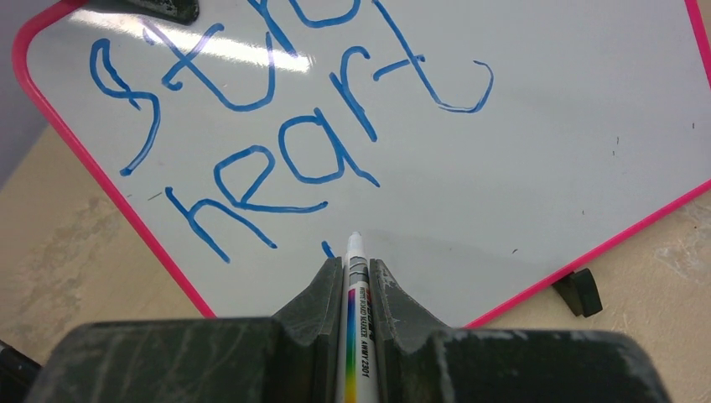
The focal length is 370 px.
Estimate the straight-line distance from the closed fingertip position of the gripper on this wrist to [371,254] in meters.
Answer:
0.074

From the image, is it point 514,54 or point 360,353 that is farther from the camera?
point 514,54

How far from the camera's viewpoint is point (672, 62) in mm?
217

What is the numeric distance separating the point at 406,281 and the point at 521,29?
162mm

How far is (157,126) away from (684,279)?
34.1 centimetres

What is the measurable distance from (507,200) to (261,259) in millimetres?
154

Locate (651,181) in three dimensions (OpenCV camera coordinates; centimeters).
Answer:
(18.9, -1.6, 23.4)

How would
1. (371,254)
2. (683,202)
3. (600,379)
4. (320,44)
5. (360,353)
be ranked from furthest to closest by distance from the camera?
(683,202) → (371,254) → (320,44) → (360,353) → (600,379)

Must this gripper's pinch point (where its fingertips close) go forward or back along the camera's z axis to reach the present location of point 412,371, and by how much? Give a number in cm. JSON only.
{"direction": "back", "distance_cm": 10.4}

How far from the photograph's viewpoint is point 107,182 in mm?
197

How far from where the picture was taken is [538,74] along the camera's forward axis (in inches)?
8.36

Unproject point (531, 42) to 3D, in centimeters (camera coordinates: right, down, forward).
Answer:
(9.8, -9.5, 20.9)

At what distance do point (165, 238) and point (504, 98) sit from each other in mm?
212

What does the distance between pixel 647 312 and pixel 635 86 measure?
0.146 metres

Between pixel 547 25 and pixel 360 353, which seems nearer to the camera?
pixel 360 353

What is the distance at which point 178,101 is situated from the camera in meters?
0.194

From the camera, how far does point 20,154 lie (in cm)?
54.0

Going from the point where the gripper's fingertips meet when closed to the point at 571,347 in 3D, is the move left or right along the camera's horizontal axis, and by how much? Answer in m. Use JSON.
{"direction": "right", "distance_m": 0.021}

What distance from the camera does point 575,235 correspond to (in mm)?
237

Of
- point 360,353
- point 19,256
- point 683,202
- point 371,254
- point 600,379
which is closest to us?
point 600,379

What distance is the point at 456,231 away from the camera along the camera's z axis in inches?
8.88

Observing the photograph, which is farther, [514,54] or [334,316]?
[514,54]

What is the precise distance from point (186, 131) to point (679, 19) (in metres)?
0.289

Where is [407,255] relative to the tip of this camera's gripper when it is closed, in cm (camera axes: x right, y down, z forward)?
(2.9, 0.4, 7.6)

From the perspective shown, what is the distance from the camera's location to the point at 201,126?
19.8 cm

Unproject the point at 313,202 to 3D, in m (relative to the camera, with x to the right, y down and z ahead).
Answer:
(-0.028, -0.002, 0.212)

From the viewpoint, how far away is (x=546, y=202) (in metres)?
0.229
